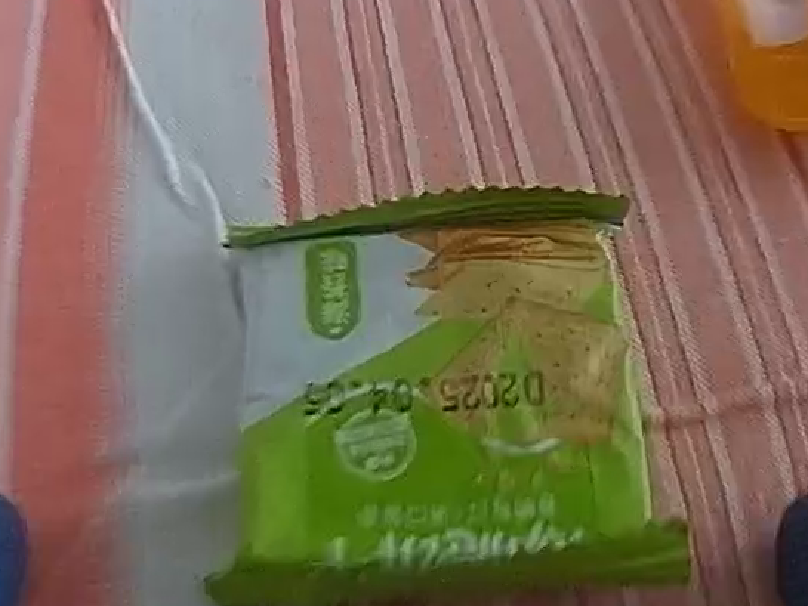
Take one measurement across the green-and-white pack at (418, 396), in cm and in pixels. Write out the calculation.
Physical span ≈ 5.0 cm
Edge pixels: (243, 408), (634, 382)
Span in pixels = sqrt((634 - 243)^2 + (408 - 382)^2) = 392 px
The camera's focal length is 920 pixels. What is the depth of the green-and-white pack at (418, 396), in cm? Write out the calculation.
Distance from the camera = focal length * physical span / span in pixels = 920 * 5.0 / 392 = 11.7 cm
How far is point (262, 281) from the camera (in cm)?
12.5
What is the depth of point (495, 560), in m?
0.10
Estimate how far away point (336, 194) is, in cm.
13.8
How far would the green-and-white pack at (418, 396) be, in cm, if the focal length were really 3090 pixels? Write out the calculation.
Distance from the camera = focal length * physical span / span in pixels = 3090 * 5.0 / 392 = 39.4 cm
